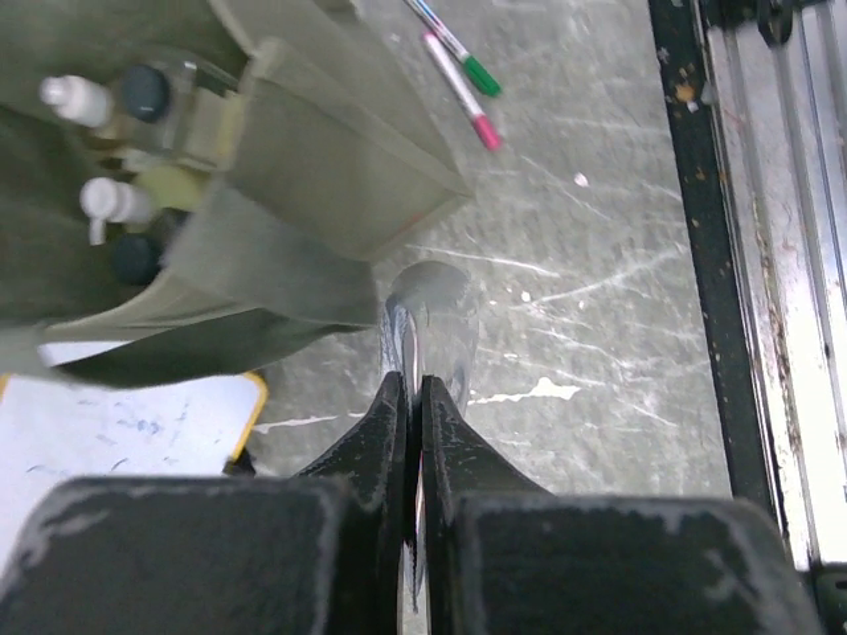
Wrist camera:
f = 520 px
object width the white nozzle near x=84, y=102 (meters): 0.030
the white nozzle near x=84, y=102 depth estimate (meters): 0.357
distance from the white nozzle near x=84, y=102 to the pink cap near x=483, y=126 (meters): 0.301
